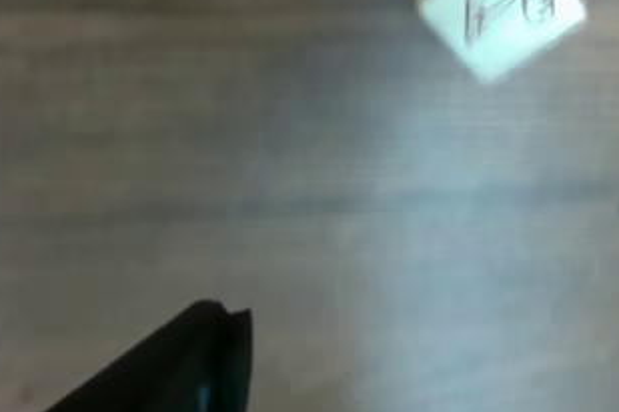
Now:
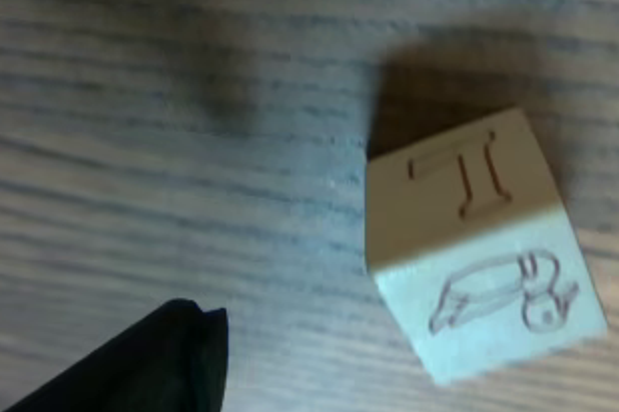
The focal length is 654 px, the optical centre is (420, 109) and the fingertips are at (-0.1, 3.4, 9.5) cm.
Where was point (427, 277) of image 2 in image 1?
[453, 0]
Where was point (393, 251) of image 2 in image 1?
out of view
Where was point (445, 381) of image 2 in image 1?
[488, 80]
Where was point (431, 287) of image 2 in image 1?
[458, 10]
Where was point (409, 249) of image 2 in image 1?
out of view
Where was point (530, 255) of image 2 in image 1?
out of view
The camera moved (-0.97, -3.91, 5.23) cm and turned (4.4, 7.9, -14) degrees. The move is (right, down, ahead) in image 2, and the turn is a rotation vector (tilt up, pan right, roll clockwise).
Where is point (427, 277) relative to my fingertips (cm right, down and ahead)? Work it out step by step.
Same point in image 1: (453, 0)
Lens distortion: small
Corrected for the turn = (453, 0) rotated by (-4.4, -7.9, 14) degrees = (383, 51)
Shift in y = 51 - 277 = -226 px
Pixels from centre = 51 - 109 = -58 px
Depth = (focal length * move down - pixels from centre * move ahead) / shift = (654 * (-3.91) - (-58) * 5.23) / (-226) = (-2557.14 - (-303.34)) / (-226) = -2253.8 / (-226) = 10.0 cm
Right of the camera = (x - centre x) * depth / focal length = (427 - 420) * 10.0 / 654 = 0.1 cm
Down from the camera = (y - centre y) * depth / focal length = (277 - 109) * 10.0 / 654 = 2.6 cm
From the fingertips = (right, down, depth) - fingertips = (0.1, 2.6, 10.0) - (-0.1, 3.4, 9.5) = (0.2, -0.8, 0.5) cm
Would the fingertips close on that exact spot? maybe
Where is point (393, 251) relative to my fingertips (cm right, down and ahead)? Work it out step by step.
Same point in image 1: out of view, so can't triangulate
Depth: about 9.9 cm
Right of the camera = (x - centre x) * depth / focal length = (393 - 420) * 9.9 / 654 = -0.4 cm
Down from the camera = (y - centre y) * depth / focal length = (251 - 109) * 9.9 / 654 = 2.1 cm
From the fingertips = (right, down, depth) - fingertips = (-0.4, 2.1, 9.9) - (-0.1, 3.4, 9.5) = (-0.3, -1.3, 0.4) cm
Would the fingertips close on that exact spot? maybe
